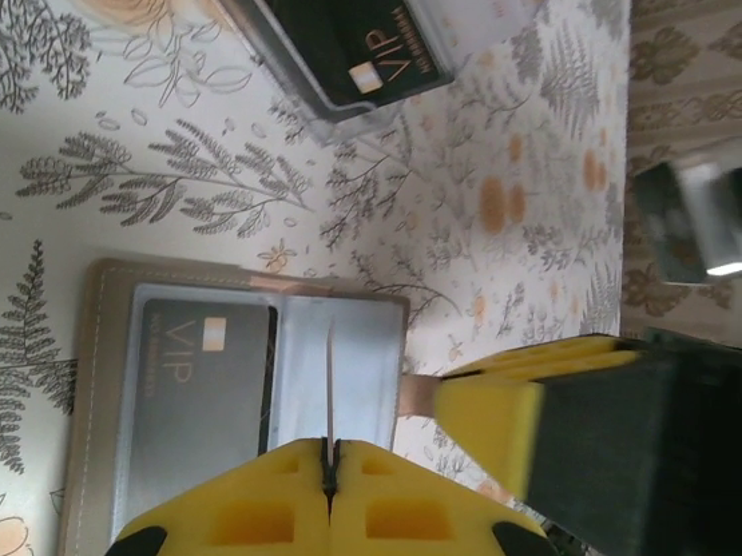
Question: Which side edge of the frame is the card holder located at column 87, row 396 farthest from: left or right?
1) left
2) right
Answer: 2

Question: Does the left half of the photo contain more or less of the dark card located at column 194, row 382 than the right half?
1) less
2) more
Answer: 2

